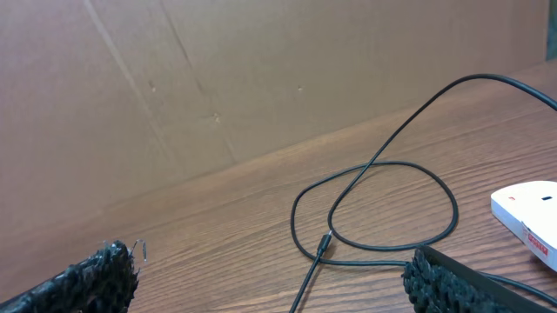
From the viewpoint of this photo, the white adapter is 10.5 inches away.
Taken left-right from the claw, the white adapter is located 9.4 inches right.
